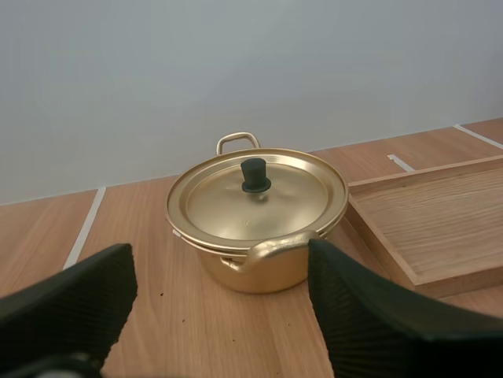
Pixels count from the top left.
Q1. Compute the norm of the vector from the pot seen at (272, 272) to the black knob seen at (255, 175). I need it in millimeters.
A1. 86

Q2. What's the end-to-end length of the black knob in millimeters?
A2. 33

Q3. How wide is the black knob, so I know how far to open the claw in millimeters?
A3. 21

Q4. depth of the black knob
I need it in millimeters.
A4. 277

